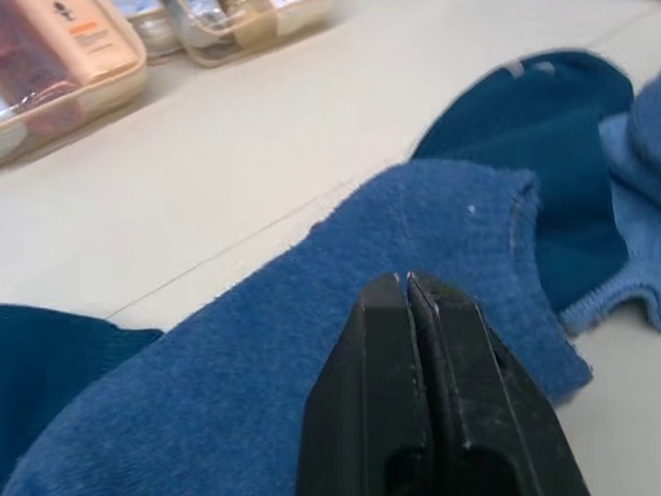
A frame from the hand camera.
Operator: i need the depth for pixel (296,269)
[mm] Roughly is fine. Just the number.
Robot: 148
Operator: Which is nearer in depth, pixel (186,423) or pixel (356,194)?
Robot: pixel (186,423)
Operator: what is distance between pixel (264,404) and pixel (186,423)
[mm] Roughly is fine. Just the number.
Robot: 18
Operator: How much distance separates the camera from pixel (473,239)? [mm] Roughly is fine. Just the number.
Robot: 147
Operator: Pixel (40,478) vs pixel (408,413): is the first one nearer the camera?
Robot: no
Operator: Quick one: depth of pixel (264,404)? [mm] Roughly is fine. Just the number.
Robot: 123
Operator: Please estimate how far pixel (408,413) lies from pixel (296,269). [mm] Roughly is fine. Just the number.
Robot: 91
